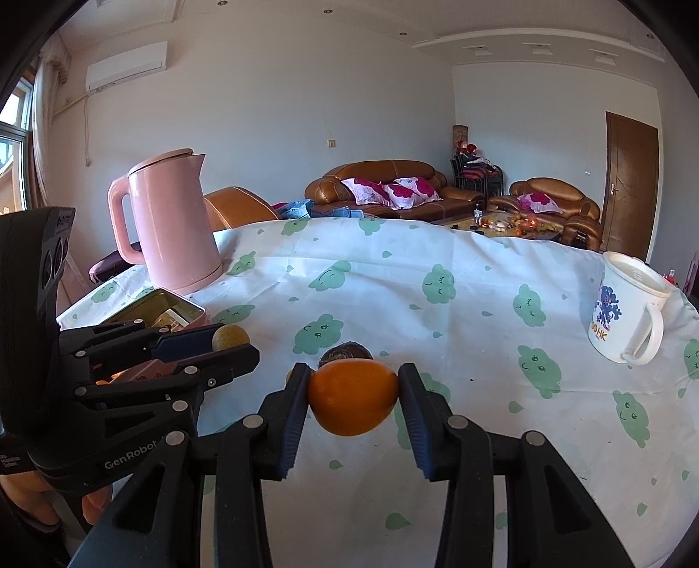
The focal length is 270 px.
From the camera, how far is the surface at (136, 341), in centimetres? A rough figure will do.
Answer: 12cm
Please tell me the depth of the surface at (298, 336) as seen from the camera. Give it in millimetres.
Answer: 264mm
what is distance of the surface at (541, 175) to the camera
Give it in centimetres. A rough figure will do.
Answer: 284cm
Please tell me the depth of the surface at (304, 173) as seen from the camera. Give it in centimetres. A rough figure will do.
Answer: 254cm
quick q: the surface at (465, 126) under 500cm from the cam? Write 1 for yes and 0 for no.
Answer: 1
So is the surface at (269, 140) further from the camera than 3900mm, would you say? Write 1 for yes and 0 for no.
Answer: 0
